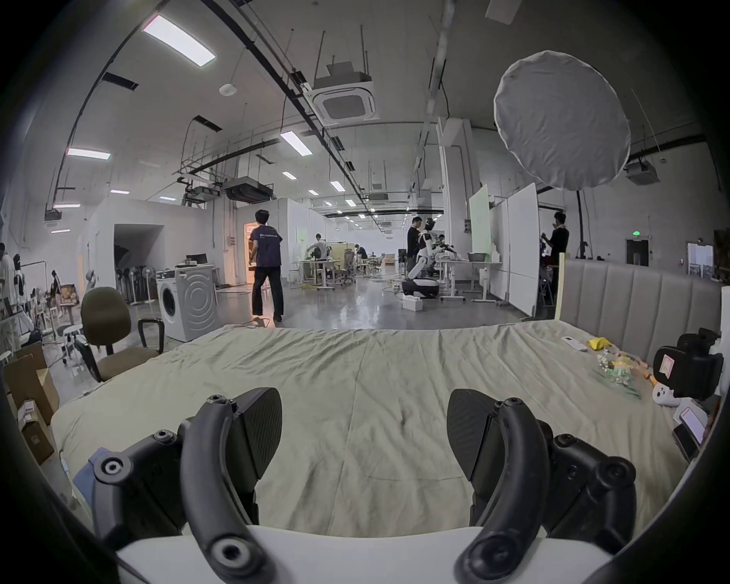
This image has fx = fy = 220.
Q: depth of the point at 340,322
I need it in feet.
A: about 9.7 feet
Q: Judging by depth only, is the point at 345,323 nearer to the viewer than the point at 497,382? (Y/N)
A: N
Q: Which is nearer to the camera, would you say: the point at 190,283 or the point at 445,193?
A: the point at 190,283
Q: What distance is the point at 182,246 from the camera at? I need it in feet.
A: about 16.9 feet
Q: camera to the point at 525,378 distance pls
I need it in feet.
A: about 1.6 feet
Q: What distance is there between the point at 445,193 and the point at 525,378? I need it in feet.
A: about 20.4 feet
